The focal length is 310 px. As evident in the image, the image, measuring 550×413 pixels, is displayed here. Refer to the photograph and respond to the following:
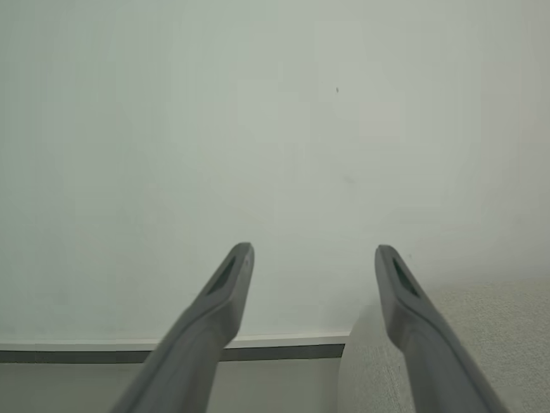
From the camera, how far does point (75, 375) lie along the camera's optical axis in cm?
77.2

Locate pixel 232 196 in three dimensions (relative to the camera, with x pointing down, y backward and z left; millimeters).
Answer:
(-18, -628, 84)

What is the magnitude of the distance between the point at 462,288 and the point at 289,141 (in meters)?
0.379

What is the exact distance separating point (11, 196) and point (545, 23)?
103.5cm

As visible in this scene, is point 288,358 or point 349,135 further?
point 288,358

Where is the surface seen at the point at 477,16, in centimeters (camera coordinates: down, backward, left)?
(-31.5, -48.5, -33.0)

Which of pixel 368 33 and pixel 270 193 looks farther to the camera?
pixel 270 193

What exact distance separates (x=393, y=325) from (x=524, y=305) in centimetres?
34.3

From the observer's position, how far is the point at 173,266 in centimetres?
69.1

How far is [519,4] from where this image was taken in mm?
471

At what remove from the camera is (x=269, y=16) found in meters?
0.527

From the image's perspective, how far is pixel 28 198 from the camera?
67.1cm

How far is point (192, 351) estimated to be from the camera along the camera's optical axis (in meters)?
0.071

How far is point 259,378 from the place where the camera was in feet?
2.298

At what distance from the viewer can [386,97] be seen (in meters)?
0.541

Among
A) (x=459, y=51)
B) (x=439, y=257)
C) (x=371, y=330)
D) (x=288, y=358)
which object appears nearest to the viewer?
(x=371, y=330)

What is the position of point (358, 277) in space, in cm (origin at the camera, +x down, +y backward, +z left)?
(15.6, -65.8, -18.1)

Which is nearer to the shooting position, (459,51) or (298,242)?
(459,51)

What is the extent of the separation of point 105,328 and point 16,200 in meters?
0.332

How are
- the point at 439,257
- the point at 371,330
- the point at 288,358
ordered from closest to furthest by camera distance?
the point at 371,330 → the point at 439,257 → the point at 288,358

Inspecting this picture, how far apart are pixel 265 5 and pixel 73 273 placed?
0.663m

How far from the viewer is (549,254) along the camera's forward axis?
0.593 metres

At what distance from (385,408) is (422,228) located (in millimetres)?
422
